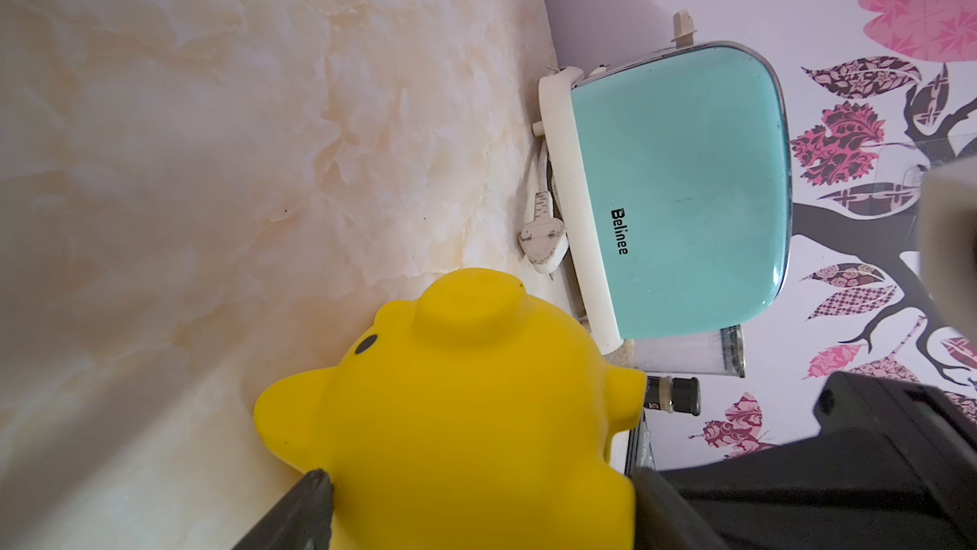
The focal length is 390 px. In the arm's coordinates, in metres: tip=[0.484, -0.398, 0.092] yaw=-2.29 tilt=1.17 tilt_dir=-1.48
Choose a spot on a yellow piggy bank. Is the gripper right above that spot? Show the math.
Yellow piggy bank: at (460, 421)
Going straight down, the gripper lands at: (474, 493)
Error right in the image ≈ -0.007 m
Error up in the image ≈ 0.015 m
Image right, in the arm's axes = (cos(yaw), sin(yaw)) = (cos(-2.29), sin(-2.29)) = (-0.659, -0.752)
Image up, in the arm's axes = (-sin(yaw), cos(yaw)) = (0.752, -0.659)
Move = error right × image right + error up × image up = -0.007 × (-0.659, -0.752) + 0.015 × (0.752, -0.659) = (0.016, -0.005) m
Target = tip + move = (0.484, -0.398) + (0.016, -0.005) = (0.500, -0.403) m
Length of the move = √(0.016² + (-0.005)²) = 0.017 m
Lined up (within 0.02 m)? 0.017 < 0.02, so yes
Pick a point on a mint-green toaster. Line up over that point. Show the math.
Mint-green toaster: at (665, 133)
Going straight down, the gripper lands at: (474, 493)
Error right in the image ≈ 0.250 m
Error up in the image ≈ 0.217 m
Image right, in the arm's axes = (cos(yaw), sin(yaw)) = (cos(-2.29), sin(-2.29)) = (-0.659, -0.752)
Image up, in the arm's axes = (-sin(yaw), cos(yaw)) = (0.752, -0.659)
Move = error right × image right + error up × image up = 0.250 × (-0.659, -0.752) + 0.217 × (0.752, -0.659) = (-0.002, -0.331) m
Target = tip + move = (0.484, -0.398) + (-0.002, -0.331) = (0.482, -0.729) m
Length of the move = √((-0.002)² + (-0.331)²) = 0.331 m
Already lined up (within 0.02 m)? 0.331 ≥ 0.02, so no
